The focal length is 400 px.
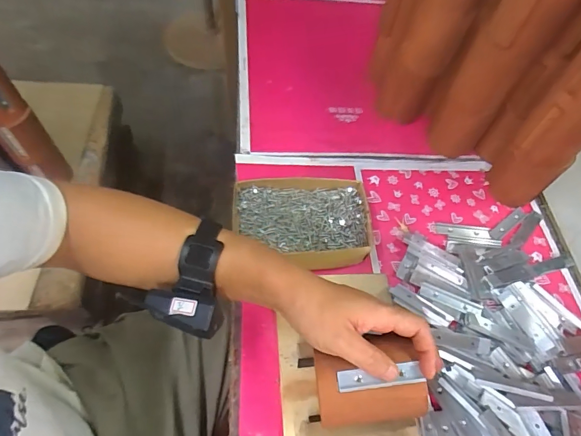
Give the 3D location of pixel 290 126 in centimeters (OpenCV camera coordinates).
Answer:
(0.0, -15.0, 65.3)

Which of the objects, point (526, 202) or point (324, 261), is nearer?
point (324, 261)

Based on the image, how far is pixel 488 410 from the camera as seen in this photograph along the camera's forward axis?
0.414 meters

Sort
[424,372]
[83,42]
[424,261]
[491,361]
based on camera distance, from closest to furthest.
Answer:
[424,372] < [491,361] < [424,261] < [83,42]

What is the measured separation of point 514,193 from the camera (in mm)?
579

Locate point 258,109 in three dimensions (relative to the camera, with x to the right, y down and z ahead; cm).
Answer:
(-5.2, -18.1, 66.7)

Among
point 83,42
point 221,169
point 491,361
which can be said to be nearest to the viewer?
point 491,361

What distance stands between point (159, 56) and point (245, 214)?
1.378 meters

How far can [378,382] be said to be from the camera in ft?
1.187

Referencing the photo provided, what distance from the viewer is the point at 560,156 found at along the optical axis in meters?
0.503

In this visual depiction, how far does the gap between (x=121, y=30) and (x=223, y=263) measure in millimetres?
1683

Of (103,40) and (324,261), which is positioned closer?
(324,261)

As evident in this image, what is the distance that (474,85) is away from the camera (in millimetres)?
529

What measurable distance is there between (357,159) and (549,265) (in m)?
0.308

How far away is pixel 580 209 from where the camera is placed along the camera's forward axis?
0.587 m

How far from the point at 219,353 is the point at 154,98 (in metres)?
1.287

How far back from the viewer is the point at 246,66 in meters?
0.702

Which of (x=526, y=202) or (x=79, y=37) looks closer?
(x=526, y=202)

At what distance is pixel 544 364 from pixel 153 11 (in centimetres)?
186.6

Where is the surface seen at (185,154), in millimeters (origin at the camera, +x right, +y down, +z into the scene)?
(-386, -233, 1476)

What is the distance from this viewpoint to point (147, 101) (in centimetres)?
156.6

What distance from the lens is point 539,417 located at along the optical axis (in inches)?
15.97

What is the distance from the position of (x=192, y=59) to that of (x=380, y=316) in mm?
1528
